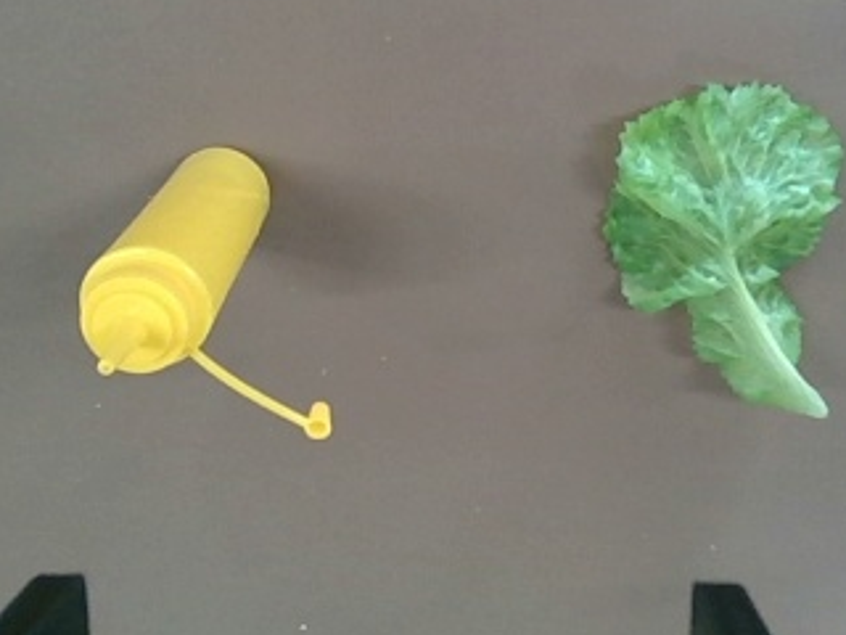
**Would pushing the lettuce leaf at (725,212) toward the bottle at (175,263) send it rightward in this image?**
No

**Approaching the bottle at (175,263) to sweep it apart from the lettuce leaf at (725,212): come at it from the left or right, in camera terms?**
Right

